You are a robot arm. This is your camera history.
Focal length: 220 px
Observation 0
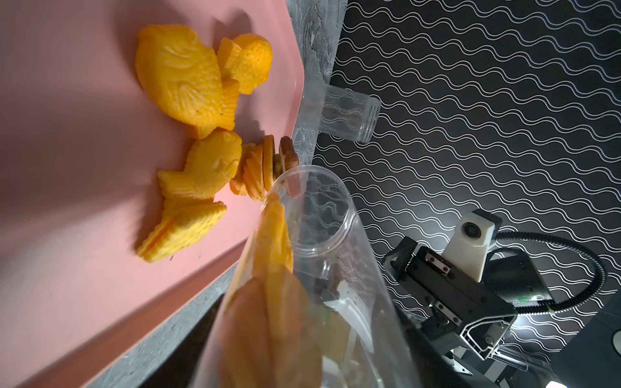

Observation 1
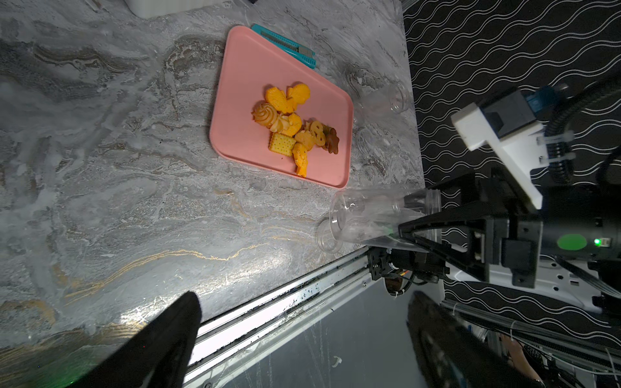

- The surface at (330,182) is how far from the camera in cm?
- roughly 47.0 centimetres
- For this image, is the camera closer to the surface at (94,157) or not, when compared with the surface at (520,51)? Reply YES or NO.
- YES
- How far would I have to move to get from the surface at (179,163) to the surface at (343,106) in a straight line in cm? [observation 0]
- roughly 24.8 centimetres
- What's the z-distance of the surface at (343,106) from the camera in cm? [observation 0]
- roughly 31.2 centimetres
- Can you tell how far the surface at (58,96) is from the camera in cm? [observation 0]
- roughly 6.3 centimetres
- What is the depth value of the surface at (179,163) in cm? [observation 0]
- roughly 11.7 centimetres
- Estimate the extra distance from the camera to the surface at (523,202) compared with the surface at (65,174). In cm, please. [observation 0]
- roughly 54.4 centimetres
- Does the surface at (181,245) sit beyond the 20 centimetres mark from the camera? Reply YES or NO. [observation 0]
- NO
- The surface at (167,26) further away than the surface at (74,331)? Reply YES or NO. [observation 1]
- YES
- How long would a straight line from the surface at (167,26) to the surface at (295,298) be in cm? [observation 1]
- roughly 45.3 centimetres
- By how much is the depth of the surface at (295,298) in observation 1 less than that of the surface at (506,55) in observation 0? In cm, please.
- 15.1 centimetres
